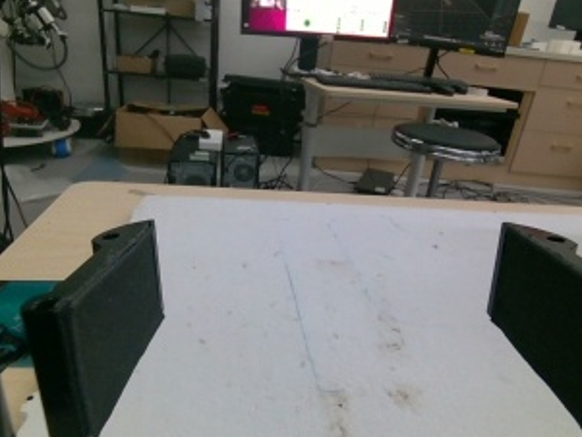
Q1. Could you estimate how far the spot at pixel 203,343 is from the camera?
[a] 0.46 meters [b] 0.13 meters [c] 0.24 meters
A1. c

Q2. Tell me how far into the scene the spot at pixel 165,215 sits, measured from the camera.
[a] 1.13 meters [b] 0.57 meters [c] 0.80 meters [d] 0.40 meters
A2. d

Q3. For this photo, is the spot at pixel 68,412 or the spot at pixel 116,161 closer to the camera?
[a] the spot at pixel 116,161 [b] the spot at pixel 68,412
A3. b

